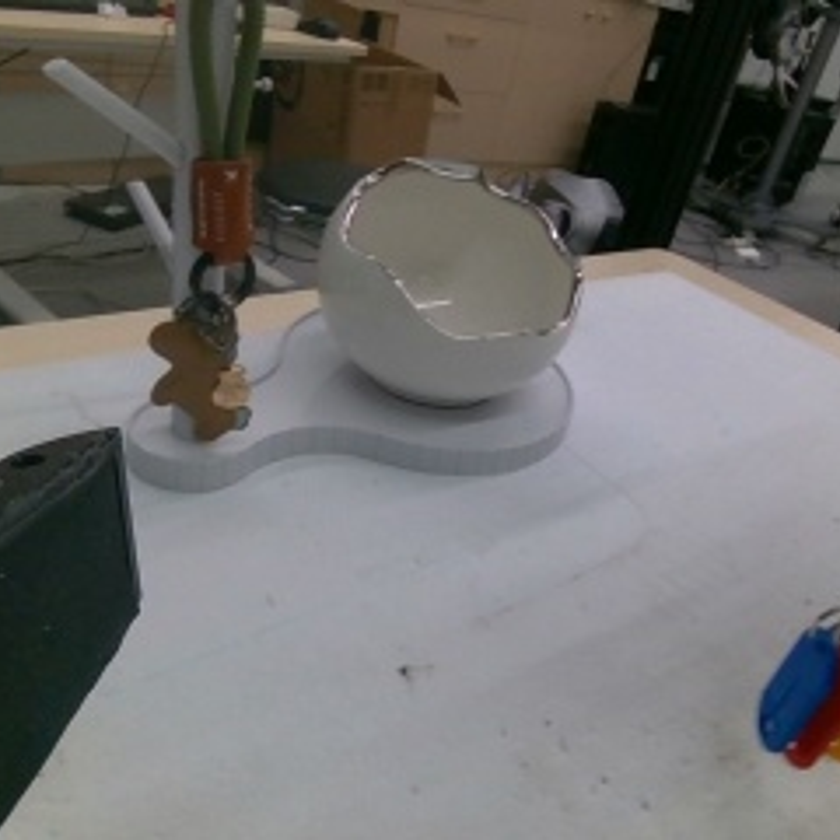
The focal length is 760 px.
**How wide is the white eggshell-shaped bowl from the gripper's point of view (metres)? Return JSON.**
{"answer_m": 0.127}

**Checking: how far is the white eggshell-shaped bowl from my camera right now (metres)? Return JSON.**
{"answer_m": 0.442}

